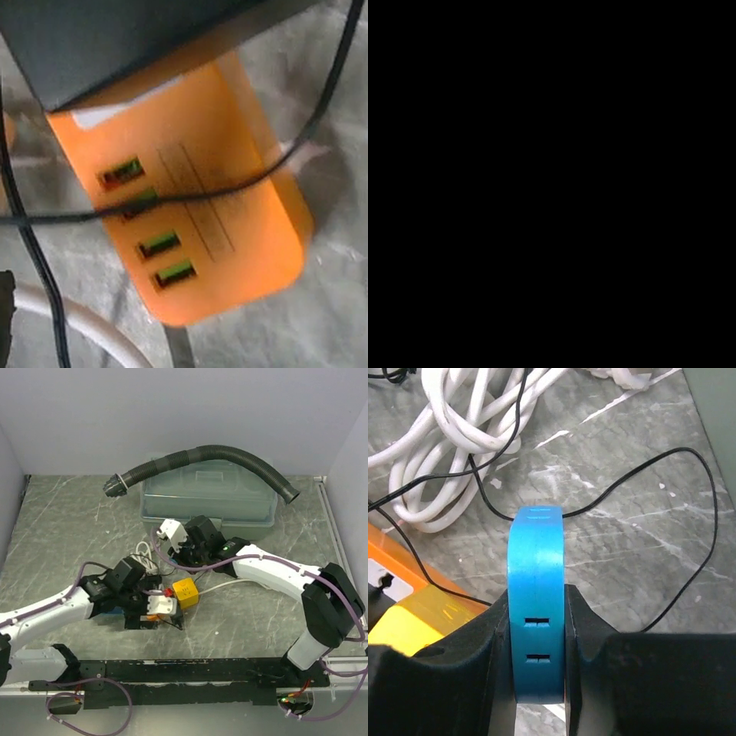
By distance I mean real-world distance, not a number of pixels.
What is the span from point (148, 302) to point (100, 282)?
4.4 cm

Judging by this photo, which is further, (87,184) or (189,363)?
(189,363)

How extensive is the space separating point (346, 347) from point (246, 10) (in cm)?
12.6

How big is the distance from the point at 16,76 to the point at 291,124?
0.091 metres

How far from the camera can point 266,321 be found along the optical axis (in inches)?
7.87

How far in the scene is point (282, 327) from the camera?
0.199m

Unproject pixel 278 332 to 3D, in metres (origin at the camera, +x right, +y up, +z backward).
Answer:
(0.032, -0.049, -0.200)

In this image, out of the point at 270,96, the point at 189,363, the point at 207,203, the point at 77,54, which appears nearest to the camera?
the point at 77,54

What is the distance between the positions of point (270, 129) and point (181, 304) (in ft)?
0.189

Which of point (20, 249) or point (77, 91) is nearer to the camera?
point (77, 91)

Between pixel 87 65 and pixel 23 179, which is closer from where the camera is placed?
pixel 87 65

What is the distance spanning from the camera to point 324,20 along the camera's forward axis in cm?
17.5

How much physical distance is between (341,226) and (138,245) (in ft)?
0.207

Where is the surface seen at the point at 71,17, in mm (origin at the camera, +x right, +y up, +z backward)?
(-21, 30, -116)

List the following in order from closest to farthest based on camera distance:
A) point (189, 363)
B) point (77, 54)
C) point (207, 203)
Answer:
point (77, 54), point (207, 203), point (189, 363)

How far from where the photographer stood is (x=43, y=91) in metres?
0.121

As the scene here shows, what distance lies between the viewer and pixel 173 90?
0.522 ft

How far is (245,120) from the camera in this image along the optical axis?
0.520ft

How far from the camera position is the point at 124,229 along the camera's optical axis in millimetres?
172

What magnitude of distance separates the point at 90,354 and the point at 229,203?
0.094 meters

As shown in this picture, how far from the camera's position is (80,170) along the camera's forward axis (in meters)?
0.171

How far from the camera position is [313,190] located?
0.186m

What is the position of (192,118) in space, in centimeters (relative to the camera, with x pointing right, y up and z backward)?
(0.2, 1.7, -16.0)
